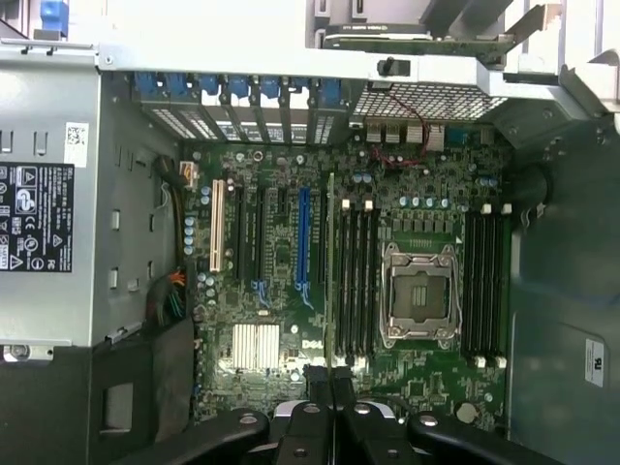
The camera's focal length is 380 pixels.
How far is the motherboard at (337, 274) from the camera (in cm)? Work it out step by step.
Actual size ≈ 30.7 cm
Opposite edges: (193, 271), (506, 278)
Size in pixels = √((506 − 193)² + (278 − 271)²) = 313 px
Depth = focal length × actual size ÷ size in pixels = 380 × 30.7 ÷ 313 = 37.3 cm
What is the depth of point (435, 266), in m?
0.373
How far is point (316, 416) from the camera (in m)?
0.096
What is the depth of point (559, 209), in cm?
31.2
